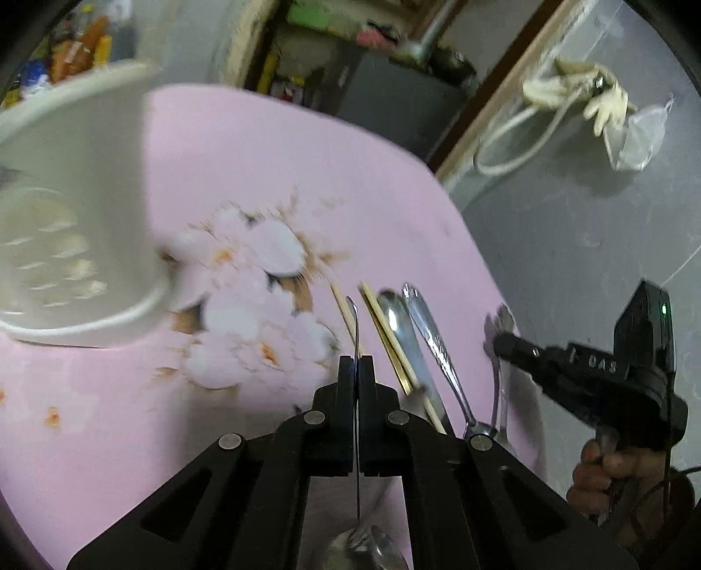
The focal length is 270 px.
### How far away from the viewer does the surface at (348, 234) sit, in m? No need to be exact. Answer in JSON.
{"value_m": 0.22}

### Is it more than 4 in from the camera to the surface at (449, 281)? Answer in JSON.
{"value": true}

